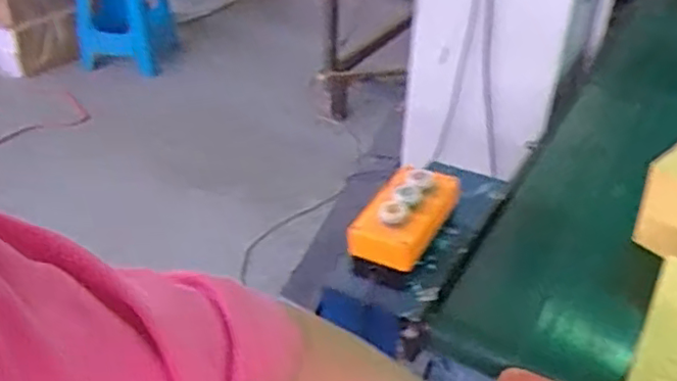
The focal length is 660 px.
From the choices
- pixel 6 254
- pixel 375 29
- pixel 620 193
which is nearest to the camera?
pixel 6 254

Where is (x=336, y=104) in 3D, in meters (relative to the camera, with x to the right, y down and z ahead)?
(-0.007, -0.323, 2.490)

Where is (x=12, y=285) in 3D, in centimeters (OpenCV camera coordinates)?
(-11.4, 3.3, 23.2)

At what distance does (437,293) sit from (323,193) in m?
1.33

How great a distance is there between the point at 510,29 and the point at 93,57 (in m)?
1.80

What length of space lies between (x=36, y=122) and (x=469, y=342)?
229.1cm

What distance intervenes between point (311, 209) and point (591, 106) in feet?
3.78

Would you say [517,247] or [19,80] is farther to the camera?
[19,80]

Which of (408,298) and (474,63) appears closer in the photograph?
(408,298)

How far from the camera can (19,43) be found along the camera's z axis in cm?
254.6

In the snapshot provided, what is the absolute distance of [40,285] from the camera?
243 millimetres

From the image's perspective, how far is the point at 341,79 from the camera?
94.25 inches

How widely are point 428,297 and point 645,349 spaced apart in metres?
0.23

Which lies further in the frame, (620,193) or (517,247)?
(620,193)

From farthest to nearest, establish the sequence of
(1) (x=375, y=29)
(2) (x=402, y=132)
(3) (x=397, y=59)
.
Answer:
1. (1) (x=375, y=29)
2. (3) (x=397, y=59)
3. (2) (x=402, y=132)

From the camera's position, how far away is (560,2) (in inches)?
53.13

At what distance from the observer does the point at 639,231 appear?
2.654ft

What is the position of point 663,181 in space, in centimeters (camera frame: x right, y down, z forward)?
(38.4, -1.1, 78.1)

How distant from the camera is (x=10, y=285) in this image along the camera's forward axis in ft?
0.76

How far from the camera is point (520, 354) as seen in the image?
68.9cm

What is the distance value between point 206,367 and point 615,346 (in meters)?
0.58

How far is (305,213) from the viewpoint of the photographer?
211.8cm

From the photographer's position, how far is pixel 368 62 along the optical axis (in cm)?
257.3
